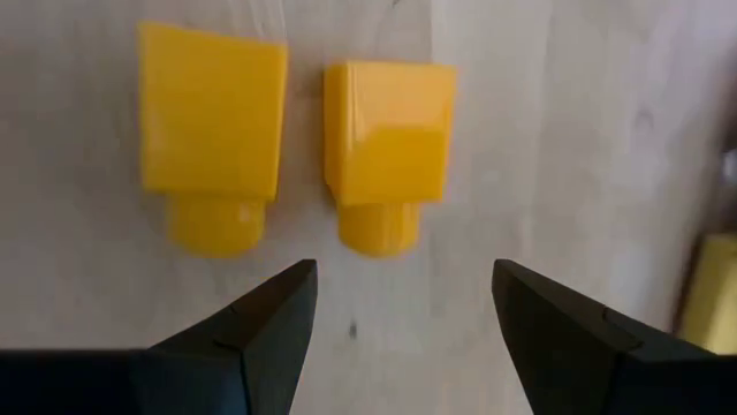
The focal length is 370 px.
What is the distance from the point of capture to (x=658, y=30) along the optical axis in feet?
0.475

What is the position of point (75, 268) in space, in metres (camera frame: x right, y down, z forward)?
(-0.092, 0.018, 0.115)

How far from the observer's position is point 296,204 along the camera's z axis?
12.8cm

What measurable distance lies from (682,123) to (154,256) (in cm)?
21.8

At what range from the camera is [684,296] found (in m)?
0.198

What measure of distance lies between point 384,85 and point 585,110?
99 millimetres

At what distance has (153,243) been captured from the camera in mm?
119

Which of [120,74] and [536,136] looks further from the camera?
[536,136]

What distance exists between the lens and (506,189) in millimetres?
148

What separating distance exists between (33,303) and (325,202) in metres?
0.096

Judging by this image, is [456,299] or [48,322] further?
[456,299]

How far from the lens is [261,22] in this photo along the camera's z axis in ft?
0.357

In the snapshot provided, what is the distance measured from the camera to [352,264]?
0.140 metres

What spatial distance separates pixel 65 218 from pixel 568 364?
138mm

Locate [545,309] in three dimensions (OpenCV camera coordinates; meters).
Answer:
(0.037, 0.021, 0.079)

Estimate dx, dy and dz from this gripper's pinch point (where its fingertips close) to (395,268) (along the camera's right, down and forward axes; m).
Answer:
(-0.001, 0.004, 0.037)

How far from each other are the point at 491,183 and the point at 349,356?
9.0 cm

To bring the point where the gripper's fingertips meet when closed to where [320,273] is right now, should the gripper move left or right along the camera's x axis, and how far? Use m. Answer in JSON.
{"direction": "left", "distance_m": 0.029}

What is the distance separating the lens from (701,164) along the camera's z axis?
172mm

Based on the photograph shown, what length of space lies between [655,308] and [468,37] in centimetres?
17.5

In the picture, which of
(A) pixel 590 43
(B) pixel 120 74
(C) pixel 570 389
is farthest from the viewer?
(A) pixel 590 43

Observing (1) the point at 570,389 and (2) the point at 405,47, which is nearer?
(1) the point at 570,389

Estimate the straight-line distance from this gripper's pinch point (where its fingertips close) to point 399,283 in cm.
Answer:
4.0

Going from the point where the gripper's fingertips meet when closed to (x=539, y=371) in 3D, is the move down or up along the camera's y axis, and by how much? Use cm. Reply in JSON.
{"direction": "down", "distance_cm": 1.7}

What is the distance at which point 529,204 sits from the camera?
15.3 centimetres

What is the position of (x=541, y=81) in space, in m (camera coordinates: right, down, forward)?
(0.064, -0.048, 0.138)

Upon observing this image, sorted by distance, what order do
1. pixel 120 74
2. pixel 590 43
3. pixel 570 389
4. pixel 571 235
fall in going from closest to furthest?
pixel 570 389
pixel 120 74
pixel 590 43
pixel 571 235
